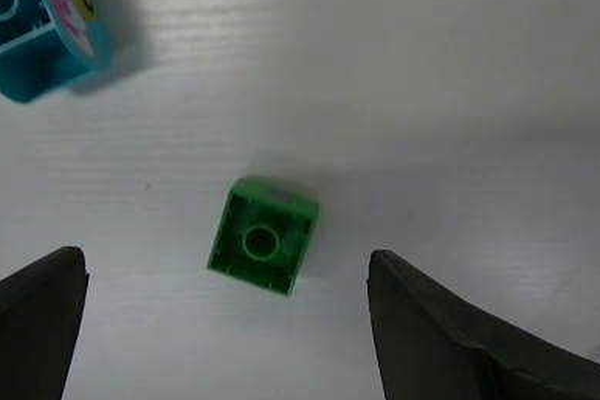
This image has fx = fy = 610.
1. How wide do my fingers need to spread to hold the green lego brick near (267, 222)? Measure in cm. No need to be exact. Leave out the unit.
3
2. Estimate depth: the green lego brick near (267, 222). Measure in cm. No need to be exact. Leave out the unit.
22
